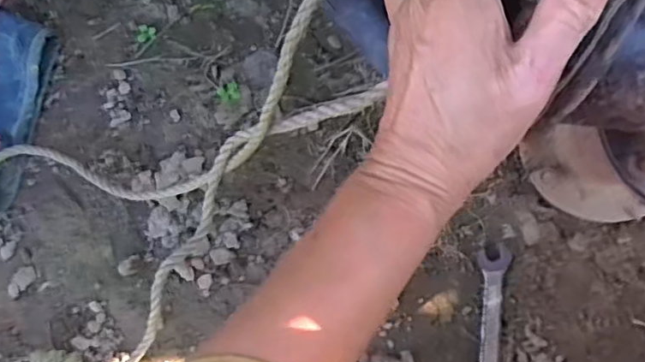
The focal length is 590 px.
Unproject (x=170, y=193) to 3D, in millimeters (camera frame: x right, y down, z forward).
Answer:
(-151, 13, 567)

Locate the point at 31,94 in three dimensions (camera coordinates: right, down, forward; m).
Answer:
(-0.292, -0.086, 0.565)

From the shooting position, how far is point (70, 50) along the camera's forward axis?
582 millimetres

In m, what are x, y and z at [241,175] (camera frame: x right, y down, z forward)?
(-0.080, -0.004, 0.570)

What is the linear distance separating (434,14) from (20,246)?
501mm

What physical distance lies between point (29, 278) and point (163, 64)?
0.853ft

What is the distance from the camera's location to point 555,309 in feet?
1.838

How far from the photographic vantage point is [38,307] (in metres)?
0.579

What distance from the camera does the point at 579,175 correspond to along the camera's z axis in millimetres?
561

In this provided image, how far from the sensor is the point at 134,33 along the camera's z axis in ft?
1.890

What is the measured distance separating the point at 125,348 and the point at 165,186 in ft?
0.567

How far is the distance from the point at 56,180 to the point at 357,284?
0.442m

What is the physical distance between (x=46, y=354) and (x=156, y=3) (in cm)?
36.8

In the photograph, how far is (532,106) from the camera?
232mm

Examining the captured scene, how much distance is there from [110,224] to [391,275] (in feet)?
1.326

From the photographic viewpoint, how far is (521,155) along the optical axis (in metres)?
0.564

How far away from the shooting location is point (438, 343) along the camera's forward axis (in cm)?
56.3

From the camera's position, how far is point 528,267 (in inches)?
22.10
